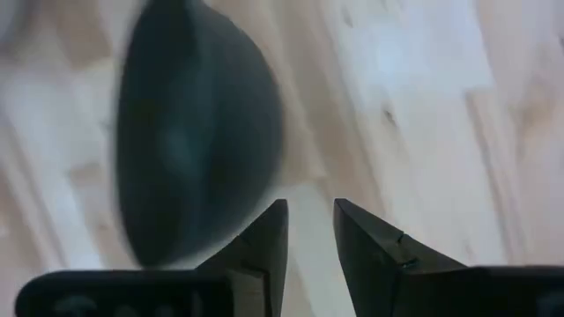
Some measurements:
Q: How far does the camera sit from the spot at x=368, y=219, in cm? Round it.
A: 9 cm
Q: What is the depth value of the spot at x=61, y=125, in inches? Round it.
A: 10 in
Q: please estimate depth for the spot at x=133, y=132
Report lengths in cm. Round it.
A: 16 cm
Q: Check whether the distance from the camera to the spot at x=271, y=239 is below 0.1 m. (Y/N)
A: Y
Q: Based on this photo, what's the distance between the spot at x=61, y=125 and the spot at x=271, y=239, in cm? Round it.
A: 27 cm
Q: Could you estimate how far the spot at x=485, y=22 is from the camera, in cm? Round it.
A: 19 cm
